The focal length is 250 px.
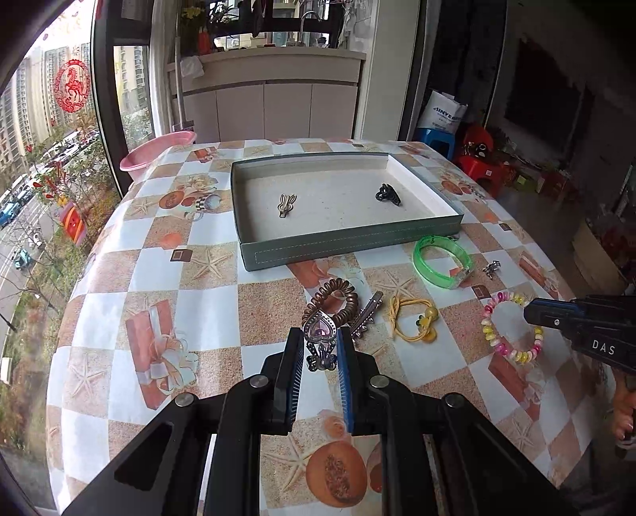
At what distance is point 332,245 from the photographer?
0.824 ft

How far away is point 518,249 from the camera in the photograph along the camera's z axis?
1.009ft

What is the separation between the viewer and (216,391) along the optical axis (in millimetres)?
158

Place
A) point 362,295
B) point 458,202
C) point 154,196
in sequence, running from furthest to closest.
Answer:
point 458,202 > point 154,196 > point 362,295

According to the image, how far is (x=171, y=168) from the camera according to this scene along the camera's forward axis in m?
0.385

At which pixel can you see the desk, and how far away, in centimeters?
(119,278), 20.5 centimeters

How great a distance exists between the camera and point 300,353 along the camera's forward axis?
107mm

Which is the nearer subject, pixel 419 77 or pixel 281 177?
pixel 281 177

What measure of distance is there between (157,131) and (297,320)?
1.603 metres

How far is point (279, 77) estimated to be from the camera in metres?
1.073

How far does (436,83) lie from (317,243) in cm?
197.1

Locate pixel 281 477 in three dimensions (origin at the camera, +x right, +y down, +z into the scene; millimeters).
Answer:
(-26, 139, 120)

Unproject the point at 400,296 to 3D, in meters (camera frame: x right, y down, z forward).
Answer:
(0.079, 0.025, 0.233)

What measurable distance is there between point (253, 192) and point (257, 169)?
5.4cm

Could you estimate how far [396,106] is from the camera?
121.3cm

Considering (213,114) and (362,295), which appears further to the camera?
(213,114)

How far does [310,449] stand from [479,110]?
101.46 inches

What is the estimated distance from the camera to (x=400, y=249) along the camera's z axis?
0.925 ft
